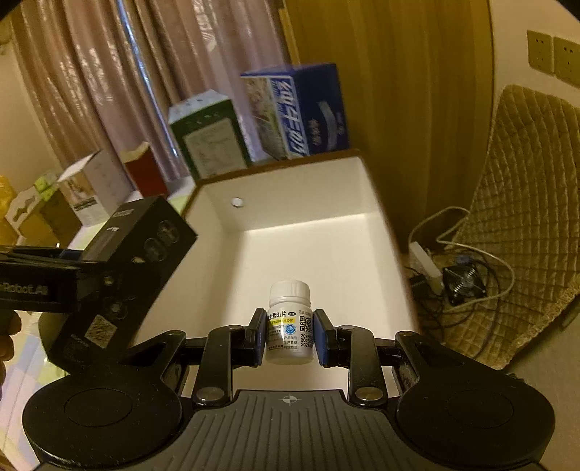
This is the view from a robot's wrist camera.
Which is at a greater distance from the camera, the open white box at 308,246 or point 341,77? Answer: Farther: point 341,77
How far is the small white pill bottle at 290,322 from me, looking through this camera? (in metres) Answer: It's roughly 0.125 m from the lens.
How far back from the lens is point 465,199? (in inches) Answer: 28.1 in from the camera.
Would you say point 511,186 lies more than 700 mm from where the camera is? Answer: Nope.
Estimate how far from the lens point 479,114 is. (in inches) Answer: Maybe 20.6 in.
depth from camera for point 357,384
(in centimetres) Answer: Depth: 6.2 cm.
